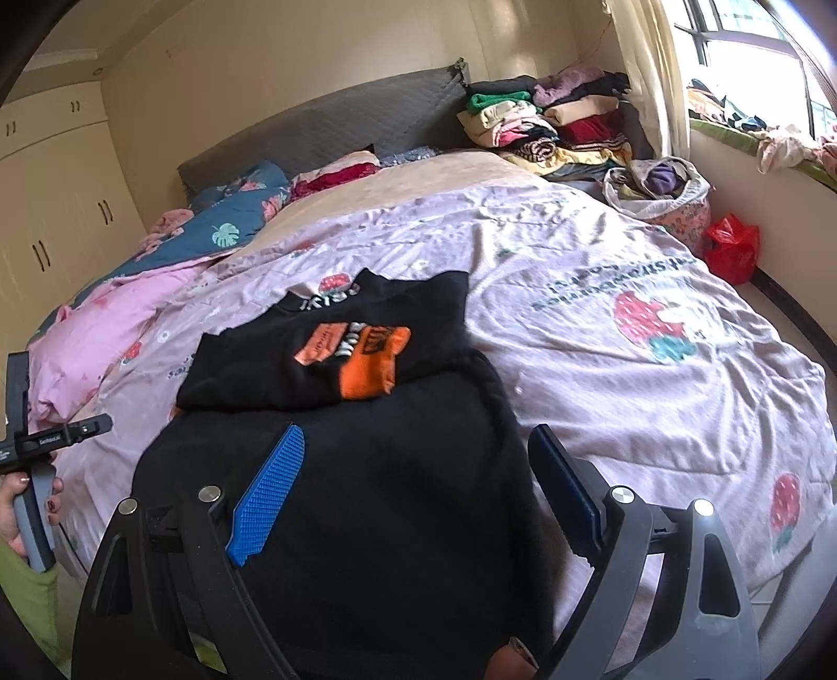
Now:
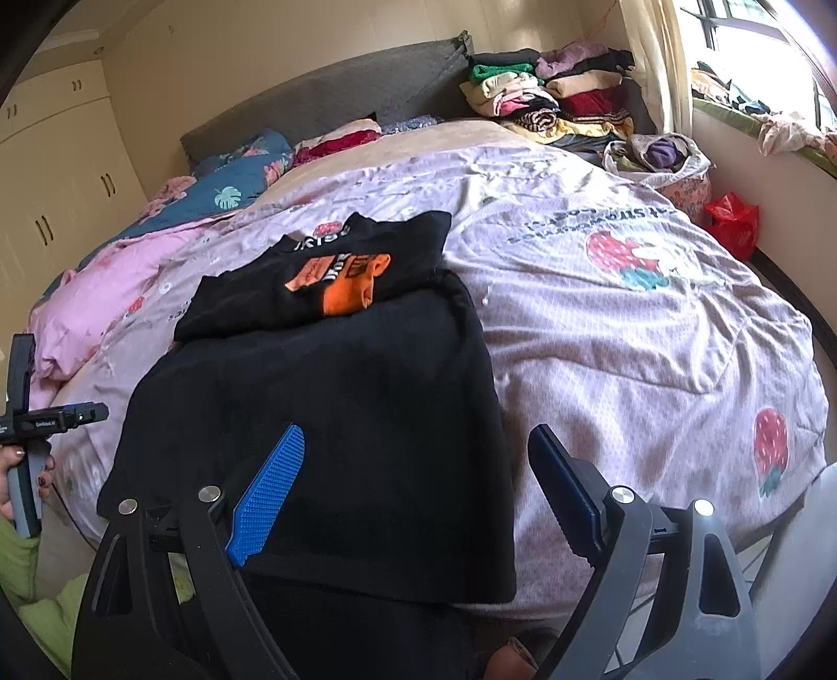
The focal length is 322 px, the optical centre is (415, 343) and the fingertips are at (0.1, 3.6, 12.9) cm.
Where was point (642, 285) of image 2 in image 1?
[670, 356]
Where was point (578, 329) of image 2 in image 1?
[614, 419]
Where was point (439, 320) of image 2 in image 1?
[471, 415]
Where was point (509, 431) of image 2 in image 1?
[550, 535]
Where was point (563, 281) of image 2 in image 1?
[594, 359]
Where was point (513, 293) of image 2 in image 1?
[547, 380]
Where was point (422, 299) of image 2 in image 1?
[450, 385]
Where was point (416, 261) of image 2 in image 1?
[439, 337]
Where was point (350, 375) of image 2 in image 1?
[379, 478]
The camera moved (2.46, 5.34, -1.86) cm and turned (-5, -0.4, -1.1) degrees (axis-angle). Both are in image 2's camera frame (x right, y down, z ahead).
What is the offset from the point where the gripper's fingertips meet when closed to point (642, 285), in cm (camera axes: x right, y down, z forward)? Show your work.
Match in image 1: (670, 356)
Lens distortion: too large to triangulate
Estimated depth ≈ 25.4 cm
Right of the camera ≈ 22.1 cm
Down from the camera ≈ -5.7 cm
Offset = (right, down, depth) - fingertips = (22.1, -5.7, 25.4) - (0.1, 3.6, 12.9) = (22.0, -9.3, 12.5) cm
Would closing now pinch that exact spot? no
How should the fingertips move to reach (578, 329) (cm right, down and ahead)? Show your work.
Match in image 1: (614, 419)
Lens distortion: too large to triangulate
Estimated depth ≈ 22.7 cm
Right of the camera ≈ 12.6 cm
Down from the camera ≈ -1.0 cm
Offset = (right, down, depth) - fingertips = (12.6, -1.0, 22.7) - (0.1, 3.6, 12.9) = (12.5, -4.6, 9.8) cm
Would closing now pinch that exact spot? no
